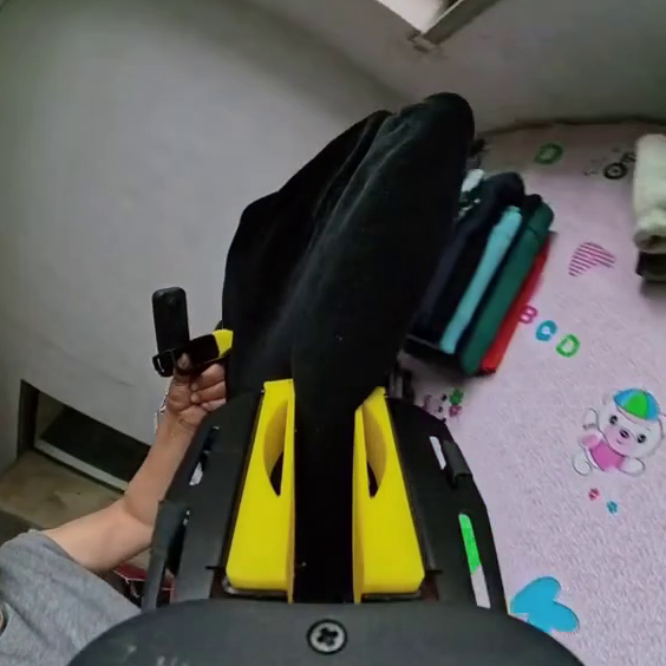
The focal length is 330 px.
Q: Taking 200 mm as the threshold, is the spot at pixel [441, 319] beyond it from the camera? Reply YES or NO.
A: YES.
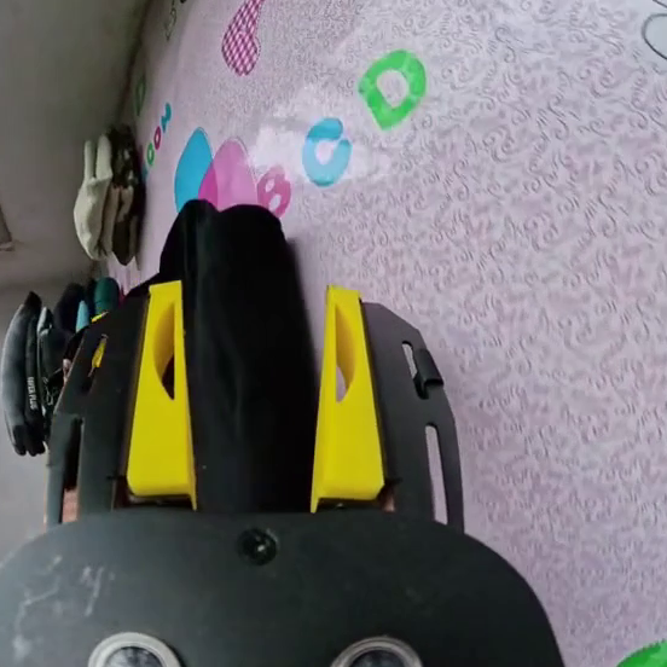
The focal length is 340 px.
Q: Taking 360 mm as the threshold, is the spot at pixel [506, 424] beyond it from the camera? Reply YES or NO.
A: NO.
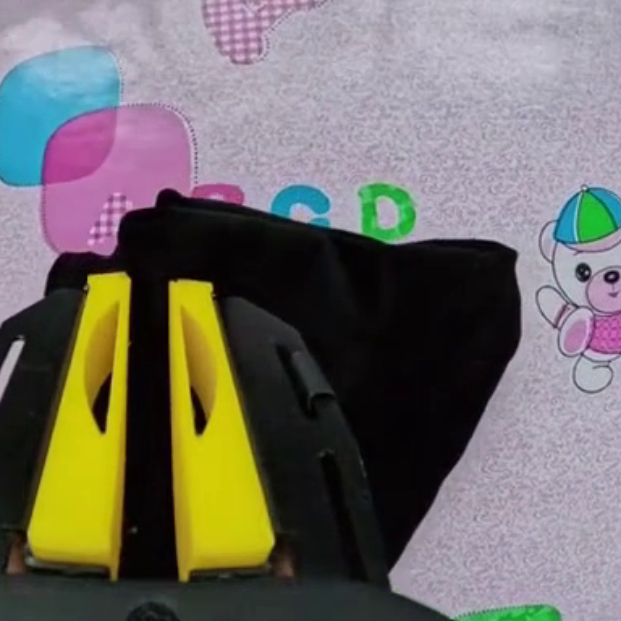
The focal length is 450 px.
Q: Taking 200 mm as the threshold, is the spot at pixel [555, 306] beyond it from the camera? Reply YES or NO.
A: YES.
